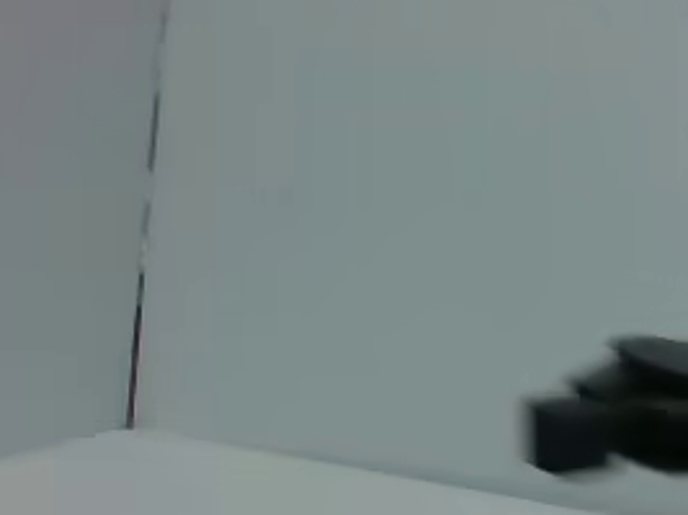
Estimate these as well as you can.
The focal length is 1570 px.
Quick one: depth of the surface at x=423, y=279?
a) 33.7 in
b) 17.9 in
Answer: a
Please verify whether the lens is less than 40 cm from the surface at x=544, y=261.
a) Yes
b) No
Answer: b
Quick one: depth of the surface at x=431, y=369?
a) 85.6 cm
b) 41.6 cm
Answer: a
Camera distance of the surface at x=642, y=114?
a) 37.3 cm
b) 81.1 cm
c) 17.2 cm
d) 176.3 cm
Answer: b
